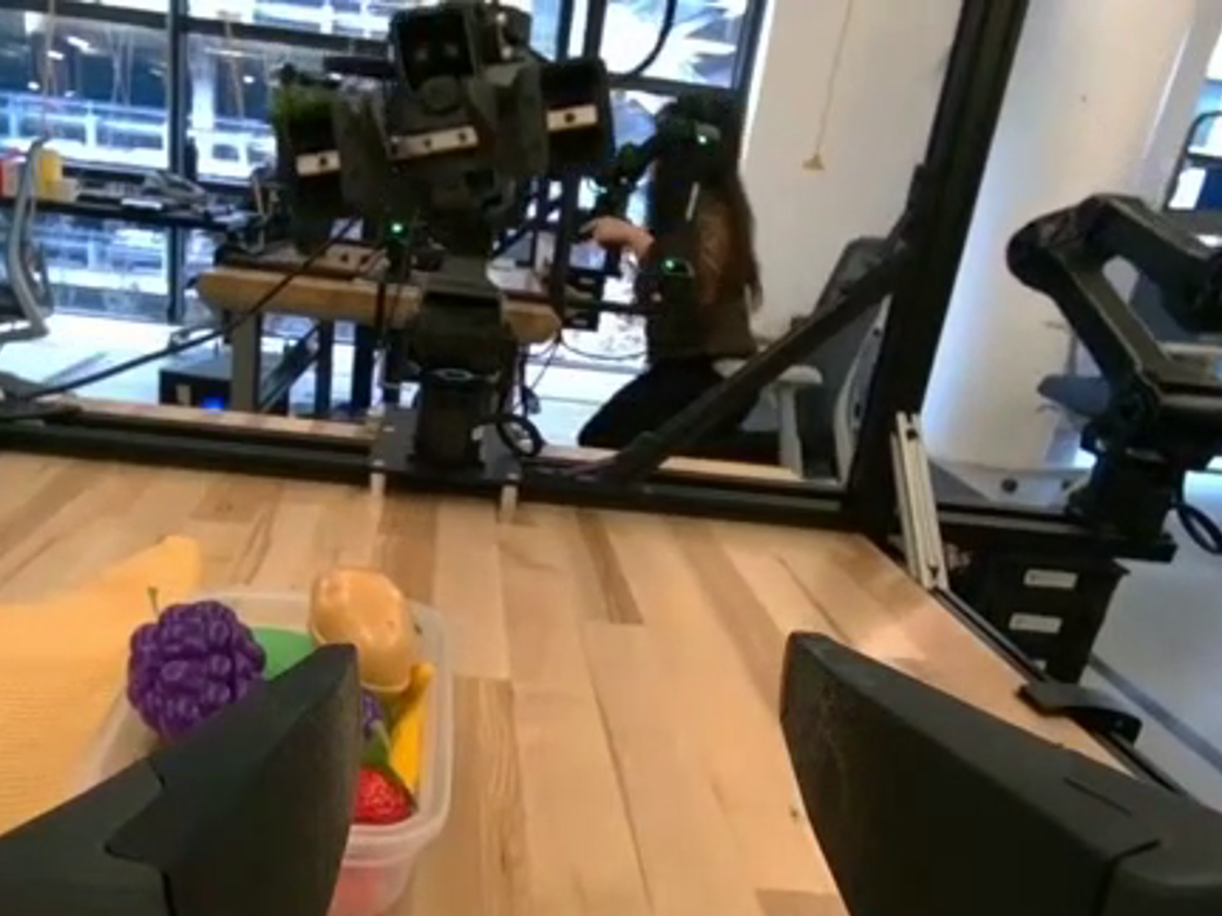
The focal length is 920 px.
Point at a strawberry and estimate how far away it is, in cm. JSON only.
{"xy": [381, 798], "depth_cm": 30.1}
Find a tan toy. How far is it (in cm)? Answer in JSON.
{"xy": [355, 605], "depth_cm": 37.1}
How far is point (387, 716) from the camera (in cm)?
36.5
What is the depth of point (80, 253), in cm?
379.1
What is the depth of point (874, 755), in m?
0.084
